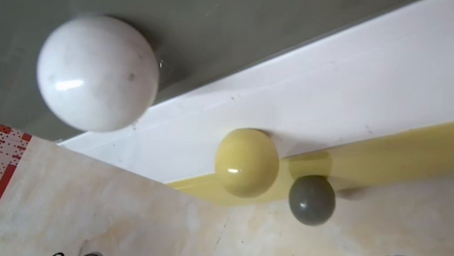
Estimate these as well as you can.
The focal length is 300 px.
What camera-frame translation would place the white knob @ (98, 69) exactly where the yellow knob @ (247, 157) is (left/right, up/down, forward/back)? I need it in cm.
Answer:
right by 3.4, down by 2.7, forward by 5.1
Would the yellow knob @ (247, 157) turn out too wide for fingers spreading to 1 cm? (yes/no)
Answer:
yes
